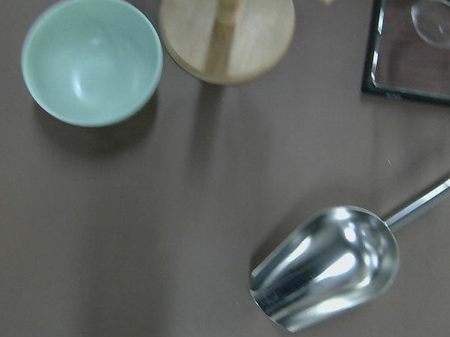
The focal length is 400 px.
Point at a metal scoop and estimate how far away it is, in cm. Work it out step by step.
Position in the image: (337, 261)
Edges: (349, 206), (385, 289)
Size in pixels = sqrt((385 - 349)^2 + (289 - 206)^2) = 90 px
Actual size ≈ 8.5 cm
Distance from the camera = focal length * actual size / size in pixels = 400 * 8.5 / 90 = 37.8 cm
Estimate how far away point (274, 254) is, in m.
0.392
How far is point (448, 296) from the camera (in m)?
0.414
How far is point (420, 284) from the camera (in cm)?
41.5
